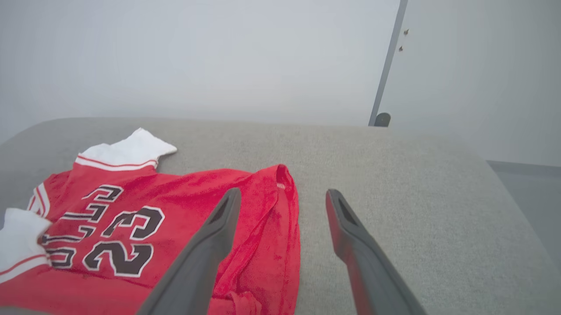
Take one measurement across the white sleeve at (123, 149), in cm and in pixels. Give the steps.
Actual size ≈ 16.1 cm
Edges: (80, 154), (172, 145)
Size in pixels = √((172 - 80)² + (154 - 145)²) = 92 px
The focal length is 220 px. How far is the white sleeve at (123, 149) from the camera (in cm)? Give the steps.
Depth = focal length · actual size / size in pixels = 220 · 16.1 / 92 = 38.5 cm
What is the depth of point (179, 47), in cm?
56.0
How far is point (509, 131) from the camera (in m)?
0.640
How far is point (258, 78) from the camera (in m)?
0.590
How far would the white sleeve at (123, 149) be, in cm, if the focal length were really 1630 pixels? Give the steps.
Depth = focal length · actual size / size in pixels = 1630 · 16.1 / 92 = 285.3 cm
